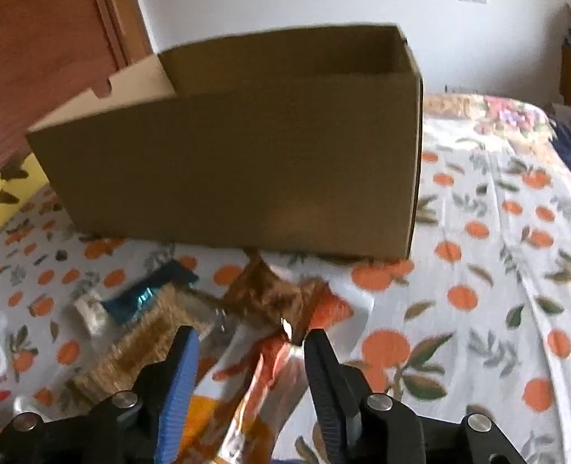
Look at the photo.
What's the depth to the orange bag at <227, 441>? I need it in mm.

I'd estimate 126 millimeters.

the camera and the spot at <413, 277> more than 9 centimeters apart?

Yep.

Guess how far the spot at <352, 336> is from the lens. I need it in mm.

Somewhere near 177 millimeters.

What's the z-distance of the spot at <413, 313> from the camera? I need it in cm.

That's 18.8 centimeters.

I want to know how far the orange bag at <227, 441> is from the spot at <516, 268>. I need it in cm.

Just about 20.9 centimeters.

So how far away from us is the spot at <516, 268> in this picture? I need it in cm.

Approximately 19.7 centimeters.

